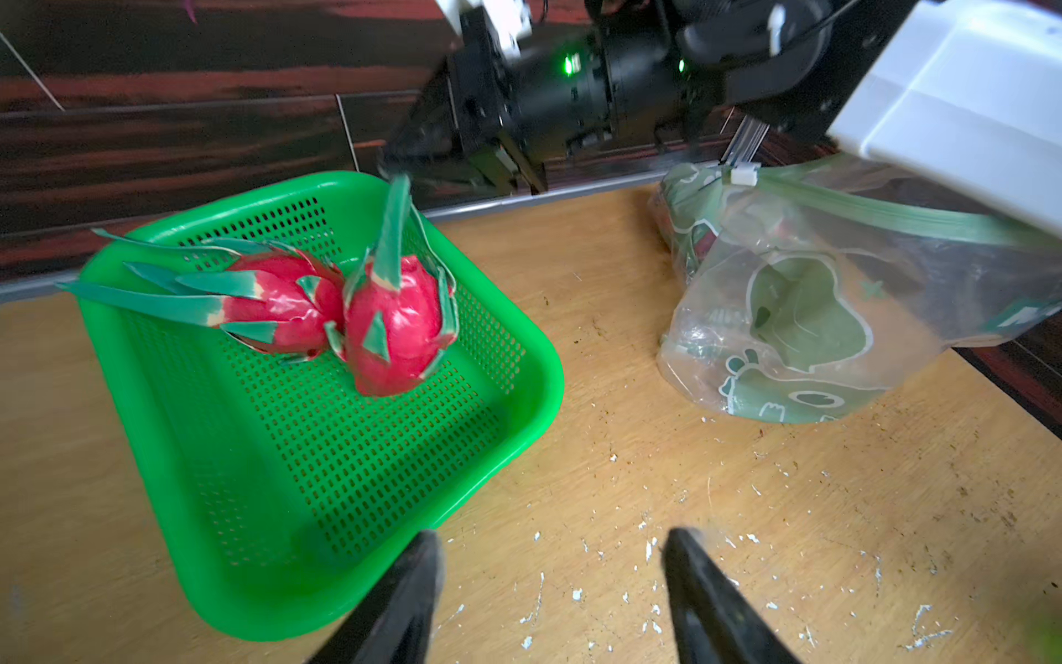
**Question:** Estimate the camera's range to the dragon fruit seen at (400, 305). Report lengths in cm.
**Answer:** It's about 29.3 centimetres away.

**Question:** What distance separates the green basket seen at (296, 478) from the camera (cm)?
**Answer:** It's about 32.1 centimetres away.

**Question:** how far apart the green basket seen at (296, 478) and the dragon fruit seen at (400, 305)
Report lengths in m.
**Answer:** Close to 0.173 metres.

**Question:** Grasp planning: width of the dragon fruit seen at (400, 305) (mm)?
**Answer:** I'd say 91 millimetres.

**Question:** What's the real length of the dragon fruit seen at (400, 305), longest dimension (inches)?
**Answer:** I'd say 6.5 inches.

